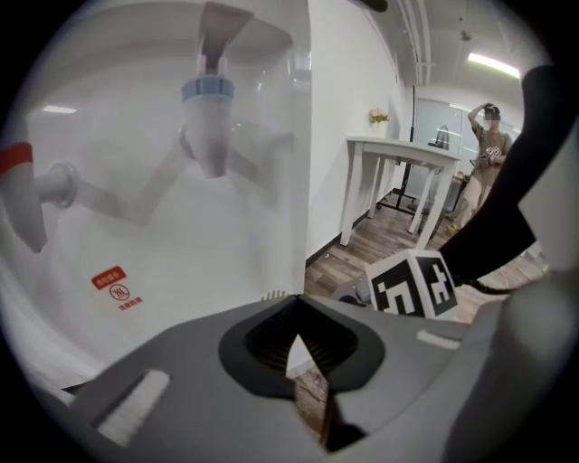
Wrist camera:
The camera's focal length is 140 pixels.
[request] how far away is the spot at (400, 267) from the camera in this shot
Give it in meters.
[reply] The spot at (400, 267) is at a depth of 0.094 m.
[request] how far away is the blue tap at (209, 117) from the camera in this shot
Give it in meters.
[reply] The blue tap at (209, 117) is at a depth of 0.044 m.
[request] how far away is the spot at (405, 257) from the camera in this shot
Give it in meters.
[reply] The spot at (405, 257) is at a depth of 0.091 m.
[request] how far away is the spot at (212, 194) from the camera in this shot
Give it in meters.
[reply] The spot at (212, 194) is at a depth of 0.097 m.
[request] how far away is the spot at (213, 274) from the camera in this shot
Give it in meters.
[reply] The spot at (213, 274) is at a depth of 0.120 m.
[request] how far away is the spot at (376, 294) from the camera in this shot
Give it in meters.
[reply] The spot at (376, 294) is at a depth of 0.112 m.
